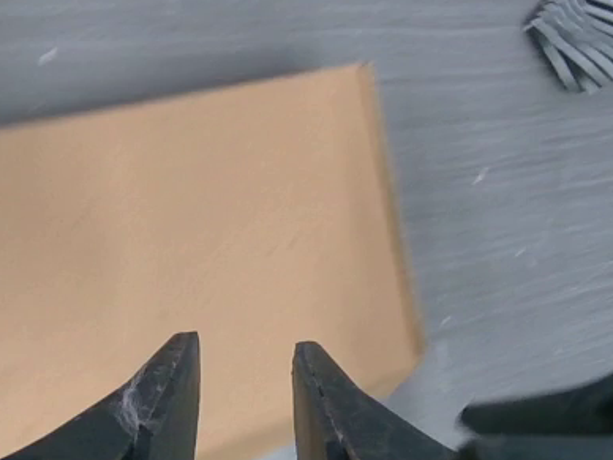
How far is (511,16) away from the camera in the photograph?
497 mm

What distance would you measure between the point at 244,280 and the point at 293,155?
7.2 cm

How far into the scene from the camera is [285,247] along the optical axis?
336 mm

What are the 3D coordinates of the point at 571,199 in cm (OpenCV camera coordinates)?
(21.8, -2.4, 53.5)

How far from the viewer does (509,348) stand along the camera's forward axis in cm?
50.6

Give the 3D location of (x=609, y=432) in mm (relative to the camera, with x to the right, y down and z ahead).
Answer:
(141, 95, 295)

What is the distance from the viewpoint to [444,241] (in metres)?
0.471

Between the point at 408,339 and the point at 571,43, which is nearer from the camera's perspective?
the point at 408,339

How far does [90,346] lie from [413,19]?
1.041 ft

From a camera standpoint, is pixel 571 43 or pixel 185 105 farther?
pixel 571 43

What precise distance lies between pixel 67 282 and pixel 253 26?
0.672 feet

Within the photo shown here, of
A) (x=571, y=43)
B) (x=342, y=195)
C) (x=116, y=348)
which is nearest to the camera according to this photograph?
(x=116, y=348)

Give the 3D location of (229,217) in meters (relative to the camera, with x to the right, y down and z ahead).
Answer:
(-0.040, -0.006, 0.320)

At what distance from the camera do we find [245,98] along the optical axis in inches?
12.74

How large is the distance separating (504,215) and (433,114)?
10.2 cm

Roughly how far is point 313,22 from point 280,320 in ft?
0.659

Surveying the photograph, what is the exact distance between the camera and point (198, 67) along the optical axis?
1.236ft

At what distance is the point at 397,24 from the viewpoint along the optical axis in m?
0.446

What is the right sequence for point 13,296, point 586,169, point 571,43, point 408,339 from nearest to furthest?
point 13,296 < point 408,339 < point 571,43 < point 586,169

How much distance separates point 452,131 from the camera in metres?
0.472

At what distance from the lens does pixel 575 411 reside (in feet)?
1.005

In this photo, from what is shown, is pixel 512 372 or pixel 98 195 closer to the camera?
pixel 98 195

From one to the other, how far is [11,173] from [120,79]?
106 millimetres
